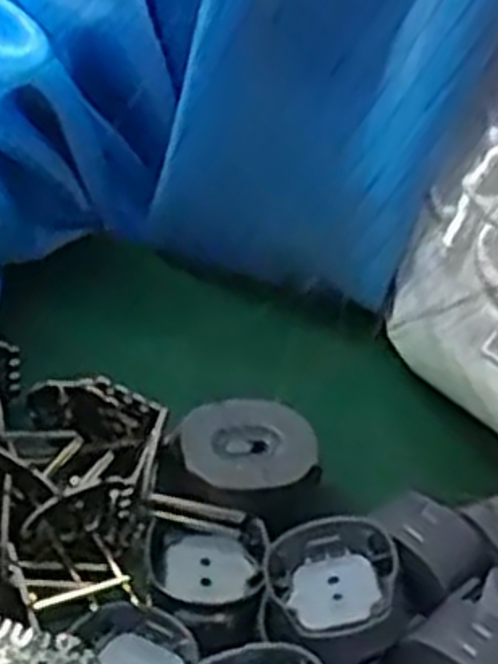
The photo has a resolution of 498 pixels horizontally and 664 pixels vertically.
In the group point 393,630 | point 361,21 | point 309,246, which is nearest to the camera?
point 393,630

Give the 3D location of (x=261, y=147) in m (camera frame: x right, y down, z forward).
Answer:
(0.003, -0.041, 0.271)

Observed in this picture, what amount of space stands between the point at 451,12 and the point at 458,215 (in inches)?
1.62

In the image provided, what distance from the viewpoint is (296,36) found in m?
0.245

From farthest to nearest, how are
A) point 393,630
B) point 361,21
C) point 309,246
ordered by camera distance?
1. point 309,246
2. point 361,21
3. point 393,630

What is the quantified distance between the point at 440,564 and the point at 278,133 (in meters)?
0.106

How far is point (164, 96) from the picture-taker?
30.4 centimetres

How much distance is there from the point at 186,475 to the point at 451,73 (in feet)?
0.305

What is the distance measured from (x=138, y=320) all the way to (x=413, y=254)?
0.249ft

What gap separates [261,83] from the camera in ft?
0.844

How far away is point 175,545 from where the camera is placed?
231mm

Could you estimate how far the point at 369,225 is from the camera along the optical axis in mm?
267

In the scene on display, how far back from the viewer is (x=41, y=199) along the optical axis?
0.300 m

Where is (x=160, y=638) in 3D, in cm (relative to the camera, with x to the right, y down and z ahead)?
(-1.7, 5.8, 21.0)

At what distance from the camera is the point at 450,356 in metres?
0.258

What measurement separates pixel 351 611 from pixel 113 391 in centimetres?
7.0

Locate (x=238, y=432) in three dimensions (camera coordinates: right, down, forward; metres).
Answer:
(-0.002, 0.021, 0.238)

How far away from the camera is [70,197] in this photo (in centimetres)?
31.1

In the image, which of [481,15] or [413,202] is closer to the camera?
[481,15]

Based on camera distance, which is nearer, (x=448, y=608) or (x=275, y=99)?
(x=448, y=608)

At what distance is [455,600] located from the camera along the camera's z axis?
0.207 m

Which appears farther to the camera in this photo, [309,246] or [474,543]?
[309,246]
